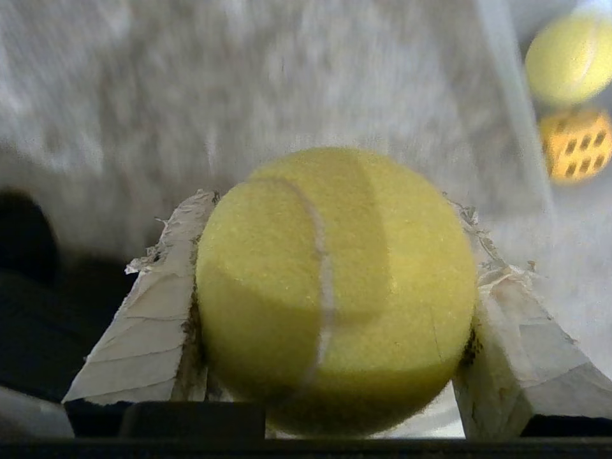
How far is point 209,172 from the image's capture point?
422 millimetres

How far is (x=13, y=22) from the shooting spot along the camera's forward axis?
1.145 ft

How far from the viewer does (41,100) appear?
15.11 inches

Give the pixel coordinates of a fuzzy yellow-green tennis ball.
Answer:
(336, 289)

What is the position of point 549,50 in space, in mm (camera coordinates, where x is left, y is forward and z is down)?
(-189, 326, -139)

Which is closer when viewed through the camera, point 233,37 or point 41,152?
point 233,37

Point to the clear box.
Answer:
(514, 109)

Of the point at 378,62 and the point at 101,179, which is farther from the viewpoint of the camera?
the point at 101,179

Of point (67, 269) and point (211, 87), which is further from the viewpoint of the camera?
point (67, 269)

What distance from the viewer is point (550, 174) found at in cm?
37.0

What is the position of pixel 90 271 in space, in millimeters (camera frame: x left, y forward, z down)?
(251, 468, 49)

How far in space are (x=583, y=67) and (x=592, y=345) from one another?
400 mm

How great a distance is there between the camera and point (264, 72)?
1.215ft

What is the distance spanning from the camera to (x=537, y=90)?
1.141 ft

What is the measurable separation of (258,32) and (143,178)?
189 mm

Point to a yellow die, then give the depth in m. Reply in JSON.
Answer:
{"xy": [577, 145], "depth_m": 0.354}

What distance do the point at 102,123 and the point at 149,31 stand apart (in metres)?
0.102

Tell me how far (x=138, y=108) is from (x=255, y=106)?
4.49 inches

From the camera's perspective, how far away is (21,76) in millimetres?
373

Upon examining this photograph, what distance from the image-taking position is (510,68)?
368 mm
